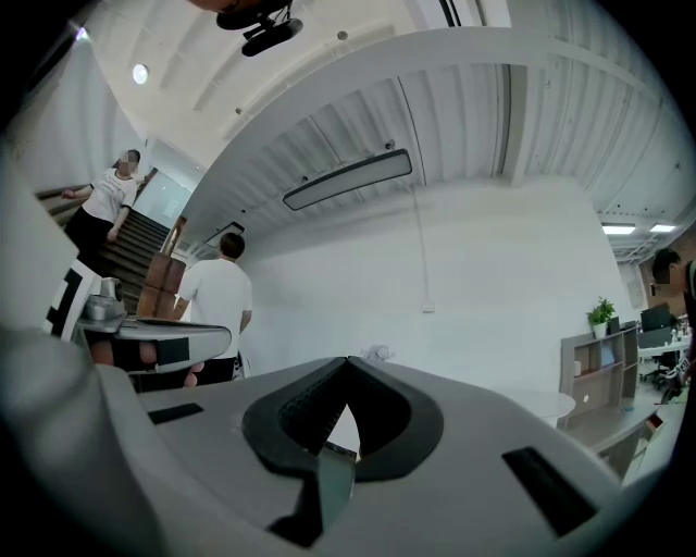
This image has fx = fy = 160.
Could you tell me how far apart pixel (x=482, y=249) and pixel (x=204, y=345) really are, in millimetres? 1578 millimeters
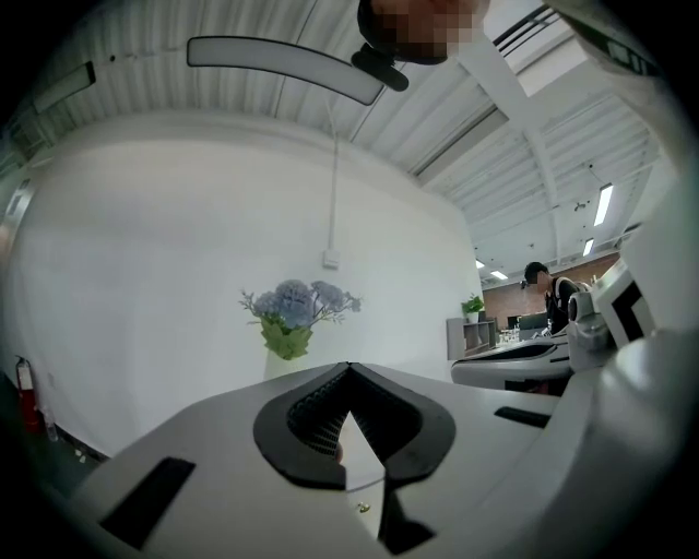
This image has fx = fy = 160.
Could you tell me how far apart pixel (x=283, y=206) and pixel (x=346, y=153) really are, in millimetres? 859 millimeters
